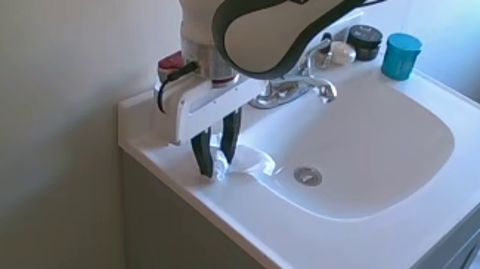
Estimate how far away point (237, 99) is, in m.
0.825
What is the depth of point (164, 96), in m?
0.723
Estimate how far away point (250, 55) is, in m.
0.607
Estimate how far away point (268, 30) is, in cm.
59.1
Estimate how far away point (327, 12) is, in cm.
57.8
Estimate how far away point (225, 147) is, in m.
0.894
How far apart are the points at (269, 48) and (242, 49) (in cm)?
2.8
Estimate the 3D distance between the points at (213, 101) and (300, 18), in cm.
23.1
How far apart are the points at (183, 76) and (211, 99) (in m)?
0.060
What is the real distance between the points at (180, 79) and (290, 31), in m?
0.197
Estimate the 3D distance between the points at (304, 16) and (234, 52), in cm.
8.3
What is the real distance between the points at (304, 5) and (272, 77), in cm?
8.9
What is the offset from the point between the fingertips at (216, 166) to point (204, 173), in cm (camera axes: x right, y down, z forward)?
-1.5, 1.2, -2.5
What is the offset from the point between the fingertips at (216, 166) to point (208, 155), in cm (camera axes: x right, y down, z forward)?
-0.7, -1.3, -4.9
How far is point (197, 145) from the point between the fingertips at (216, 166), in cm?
7.4
